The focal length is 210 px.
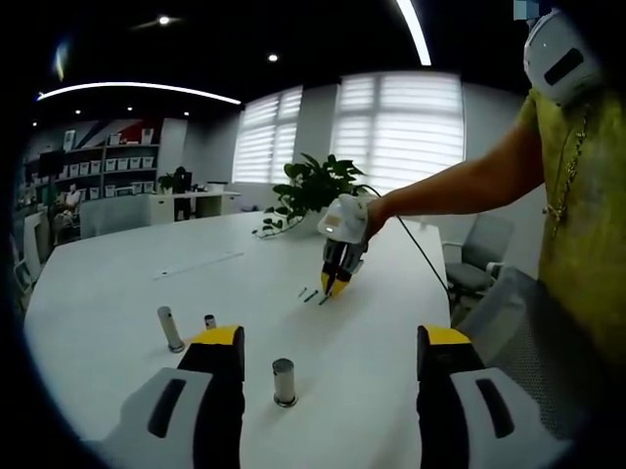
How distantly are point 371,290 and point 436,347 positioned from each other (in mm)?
388

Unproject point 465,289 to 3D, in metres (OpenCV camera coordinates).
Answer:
(0.959, 0.359, 1.179)

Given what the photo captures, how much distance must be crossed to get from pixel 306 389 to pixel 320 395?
0.057 feet

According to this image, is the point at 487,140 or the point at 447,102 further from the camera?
the point at 447,102

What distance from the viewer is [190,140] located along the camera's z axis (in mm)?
4086

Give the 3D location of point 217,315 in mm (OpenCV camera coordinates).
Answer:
(-185, 129, 294)

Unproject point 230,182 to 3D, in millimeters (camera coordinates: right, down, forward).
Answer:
(-2099, -1209, 3984)

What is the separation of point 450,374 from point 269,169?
3701mm

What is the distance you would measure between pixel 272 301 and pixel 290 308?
4.0cm

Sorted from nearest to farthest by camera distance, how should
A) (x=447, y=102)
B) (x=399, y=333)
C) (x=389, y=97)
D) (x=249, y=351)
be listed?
(x=249, y=351) < (x=399, y=333) < (x=447, y=102) < (x=389, y=97)

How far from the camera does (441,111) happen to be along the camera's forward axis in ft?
6.054

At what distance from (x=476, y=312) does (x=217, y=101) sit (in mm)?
5682

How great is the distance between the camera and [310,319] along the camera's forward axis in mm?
330

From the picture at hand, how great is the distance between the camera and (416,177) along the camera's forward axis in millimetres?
2163

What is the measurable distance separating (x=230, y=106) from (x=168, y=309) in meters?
5.274

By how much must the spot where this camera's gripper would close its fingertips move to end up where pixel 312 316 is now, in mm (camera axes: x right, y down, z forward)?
(-30, 76, 224)

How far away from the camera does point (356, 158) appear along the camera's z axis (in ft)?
8.240

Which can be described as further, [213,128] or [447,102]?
[213,128]

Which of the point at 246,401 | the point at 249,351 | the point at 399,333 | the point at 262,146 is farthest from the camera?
the point at 262,146

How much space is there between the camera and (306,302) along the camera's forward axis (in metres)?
0.382

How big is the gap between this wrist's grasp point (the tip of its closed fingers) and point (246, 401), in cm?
15.3

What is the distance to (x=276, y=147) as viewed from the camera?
323.2 centimetres

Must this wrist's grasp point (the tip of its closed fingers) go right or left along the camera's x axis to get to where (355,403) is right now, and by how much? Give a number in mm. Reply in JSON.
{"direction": "right", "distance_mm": 27}

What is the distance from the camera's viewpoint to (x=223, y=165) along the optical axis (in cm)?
407.5

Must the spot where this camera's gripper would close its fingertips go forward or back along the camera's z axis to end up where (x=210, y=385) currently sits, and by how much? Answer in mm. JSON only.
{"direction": "back", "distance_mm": 64}

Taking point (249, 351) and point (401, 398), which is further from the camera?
point (249, 351)

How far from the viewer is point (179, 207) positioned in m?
3.133
